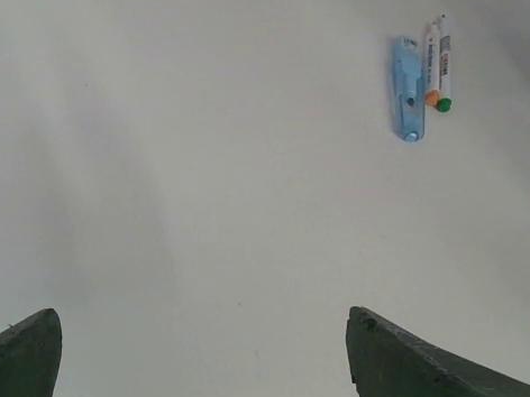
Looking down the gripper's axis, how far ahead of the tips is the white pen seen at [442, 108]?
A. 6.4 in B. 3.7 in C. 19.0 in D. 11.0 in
D.
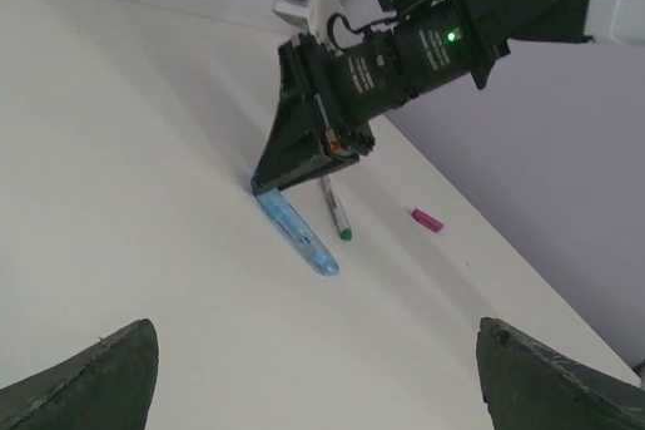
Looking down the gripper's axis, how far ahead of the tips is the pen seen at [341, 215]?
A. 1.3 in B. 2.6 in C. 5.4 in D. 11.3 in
D.
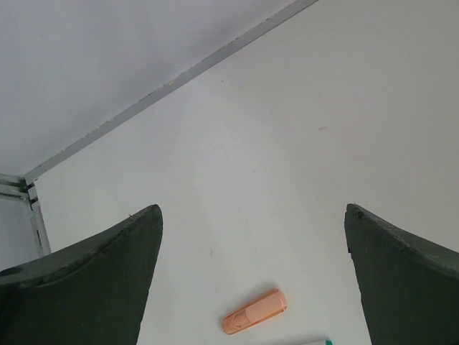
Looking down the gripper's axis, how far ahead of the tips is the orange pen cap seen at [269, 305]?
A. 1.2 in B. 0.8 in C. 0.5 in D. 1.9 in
A.
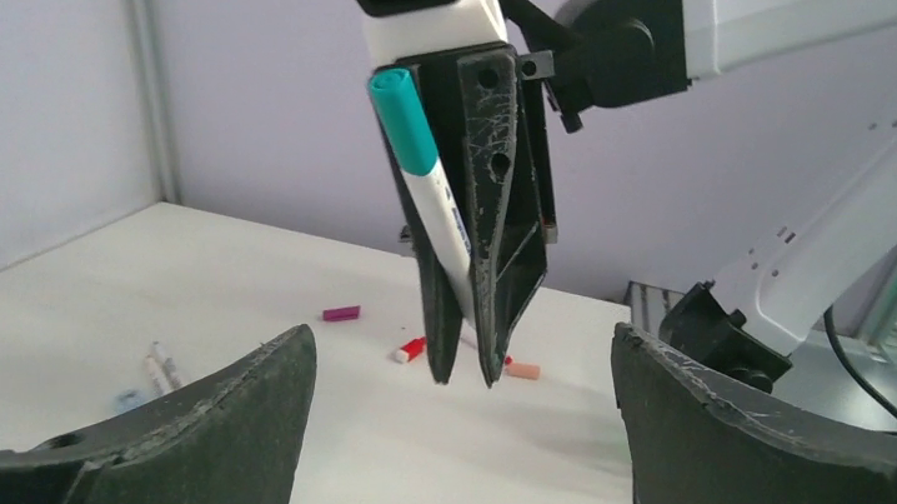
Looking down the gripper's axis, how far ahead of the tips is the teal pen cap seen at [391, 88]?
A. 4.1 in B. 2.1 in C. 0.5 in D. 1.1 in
B.
